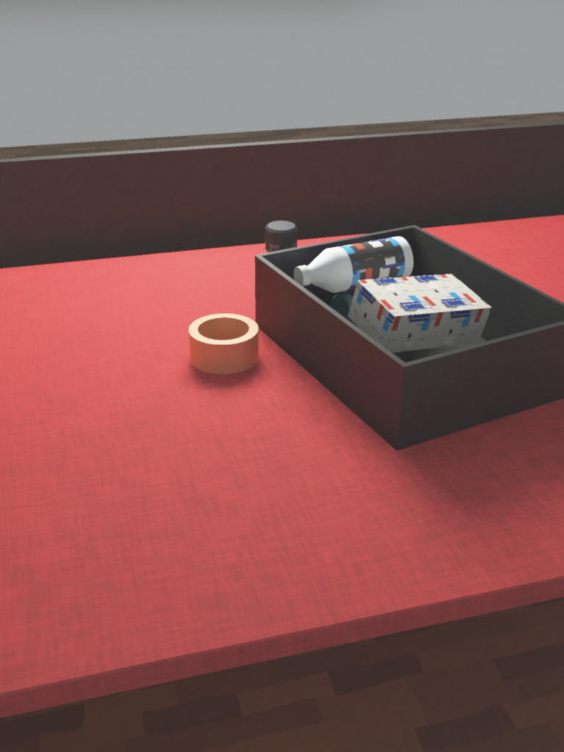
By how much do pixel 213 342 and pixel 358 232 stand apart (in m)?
0.704

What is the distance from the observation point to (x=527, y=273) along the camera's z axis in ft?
5.202

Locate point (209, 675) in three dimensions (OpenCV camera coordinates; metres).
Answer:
(-0.149, 0.618, 1.790)

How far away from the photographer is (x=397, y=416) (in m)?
1.064

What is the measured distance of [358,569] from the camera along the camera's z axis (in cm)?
89.7

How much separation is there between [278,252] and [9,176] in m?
0.577

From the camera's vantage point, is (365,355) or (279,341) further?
(279,341)

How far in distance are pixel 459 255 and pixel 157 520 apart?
66.9 centimetres

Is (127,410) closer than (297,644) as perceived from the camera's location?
No

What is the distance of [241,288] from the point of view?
151.7 centimetres

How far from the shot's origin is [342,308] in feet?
4.330

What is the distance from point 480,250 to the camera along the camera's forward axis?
168.3cm

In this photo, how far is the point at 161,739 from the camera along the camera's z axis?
5.425 ft

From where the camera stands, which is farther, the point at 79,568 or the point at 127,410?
the point at 127,410

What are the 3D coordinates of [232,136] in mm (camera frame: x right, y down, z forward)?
(-321, -1548, 5612)

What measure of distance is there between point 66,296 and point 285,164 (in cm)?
52.6

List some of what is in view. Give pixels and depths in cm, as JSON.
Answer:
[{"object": "bottle", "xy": [357, 264], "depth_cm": 128.4}]

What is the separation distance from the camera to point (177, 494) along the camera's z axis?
1.005 metres
